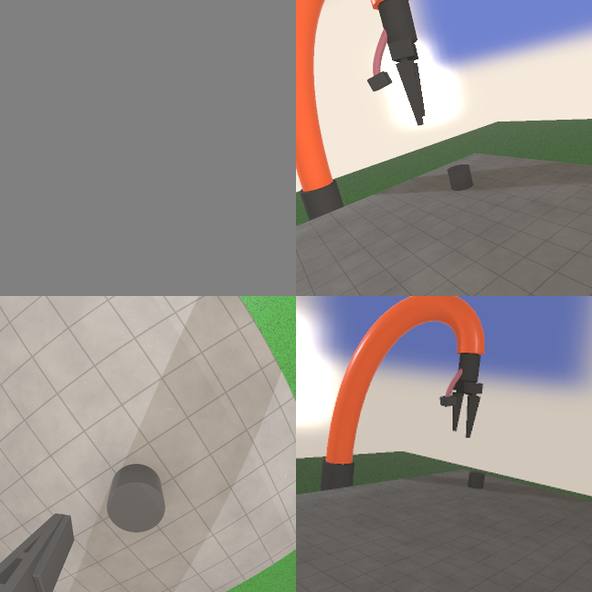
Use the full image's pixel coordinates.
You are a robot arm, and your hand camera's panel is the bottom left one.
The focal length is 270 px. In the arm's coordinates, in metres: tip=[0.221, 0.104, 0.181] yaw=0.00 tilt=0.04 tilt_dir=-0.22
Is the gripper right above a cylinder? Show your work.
Cylinder: at (136, 498)
Where the gripper would land: (171, 432)
Error right in the image ~ -0.028 m
Error up in the image ~ -0.041 m
Image right, in the arm's axes = (cos(yaw), sin(yaw)) = (cos(0.00), sin(0.00)) = (1.000, 0.000)
Image up, in the arm's axes = (-sin(yaw), cos(yaw)) = (0.000, 1.000)
Move = error right * image right + error up * image up = -0.028 * (1.000, 0.000) + (-0.041) * (0.000, 1.000) = (-0.028, -0.041) m
New position = tip + move = (0.221, 0.104) + (-0.028, -0.041) = (0.193, 0.063) m
Length of the move = sqrt((-0.028)**2 + (-0.041)**2) = 0.050 m
Lined up (within 0.02 m)? 0.050 >= 0.02, so no
